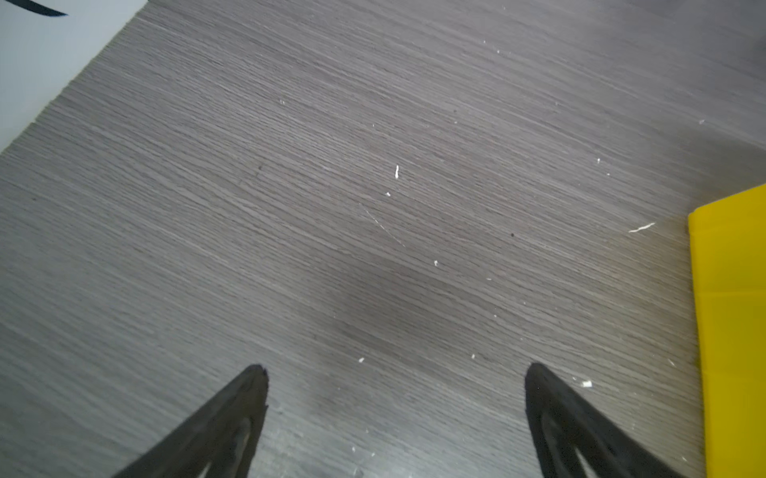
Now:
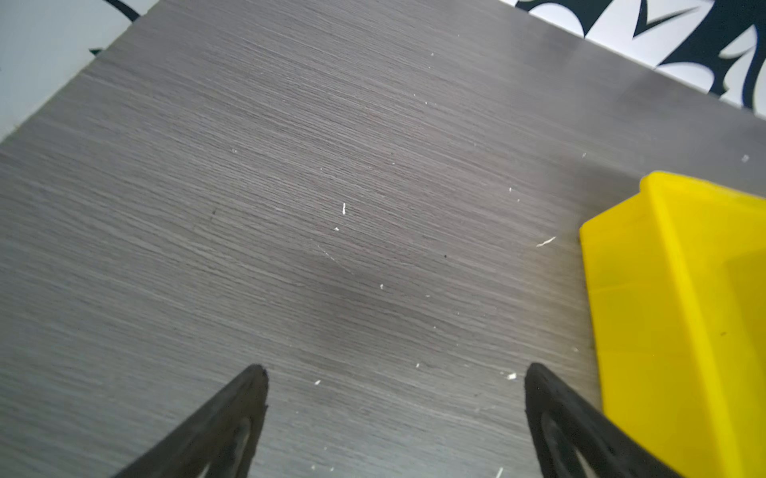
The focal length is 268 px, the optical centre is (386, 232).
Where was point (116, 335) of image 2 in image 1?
[165, 286]
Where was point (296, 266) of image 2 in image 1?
[342, 232]
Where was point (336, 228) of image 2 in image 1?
[388, 193]
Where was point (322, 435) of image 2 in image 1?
[364, 417]
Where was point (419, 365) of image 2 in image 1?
[475, 356]
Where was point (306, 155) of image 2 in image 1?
[358, 109]
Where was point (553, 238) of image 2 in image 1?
[652, 224]
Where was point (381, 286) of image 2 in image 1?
[435, 262]
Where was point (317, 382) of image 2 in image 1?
[361, 360]
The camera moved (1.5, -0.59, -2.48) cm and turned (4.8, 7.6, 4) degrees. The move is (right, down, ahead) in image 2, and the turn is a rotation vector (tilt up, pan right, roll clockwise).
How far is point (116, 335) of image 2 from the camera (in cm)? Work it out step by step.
Match in image 1: (165, 286)
Lens distortion: small
Without the rotation = (165, 286) rotated by (-4.8, -7.6, -4) degrees = (97, 338)
Parallax in x = 97 - 116 = -19 px
Pixels from centre = 97 - 386 = -289 px
Depth = (focal length * move right - pixels from centre * move ahead) / parallax = (268 * 1.5 - (-289) * (-2.48)) / (-19) = (402 - 716.72) / (-19) = -314.72 / (-19) = 16.6 cm
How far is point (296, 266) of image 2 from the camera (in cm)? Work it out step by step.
Match in image 1: (342, 232)
Lens distortion: small
Without the rotation = (342, 232) rotated by (-4.8, -7.6, -4) degrees = (305, 259)
Parallax in x = 305 - 296 = 9 px, too small to triangulate
Depth by eye ≈ 20.1 cm
